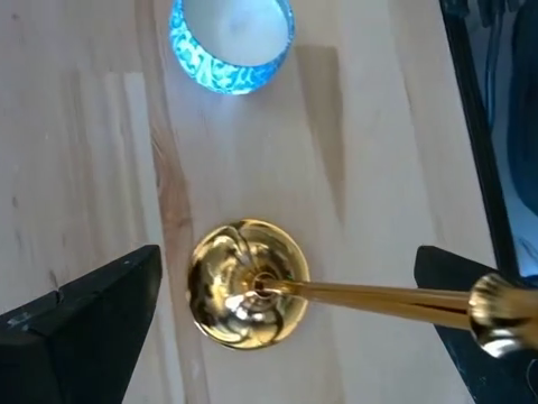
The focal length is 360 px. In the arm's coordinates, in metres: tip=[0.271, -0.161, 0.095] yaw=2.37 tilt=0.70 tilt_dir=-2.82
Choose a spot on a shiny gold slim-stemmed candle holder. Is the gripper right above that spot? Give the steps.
Shiny gold slim-stemmed candle holder: pixel (248, 284)
Spot straight below the gripper: (220, 281)
Offset right in the picture ≈ 0.013 m
Offset up in the picture ≈ -0.001 m
Picture right, in the arm's axes = (cos(yaw), sin(yaw)) = (cos(2.37), sin(2.37)) = (-0.717, 0.697)
Picture up, in the arm's axes = (-sin(yaw), cos(yaw)) = (-0.697, -0.717)
Move = offset right × picture right + offset up × picture up = 0.013 × (-0.717, 0.697) + (-0.001) × (-0.697, -0.717) = (-0.009, 0.010) m
Goal = tip + move = (0.271, -0.161) + (-0.009, 0.010) = (0.262, -0.151) m
Length of the move = √((-0.009)² + 0.010²) = 0.013 m
Lined up (within 0.02 m)? 0.013 < 0.02, so yes
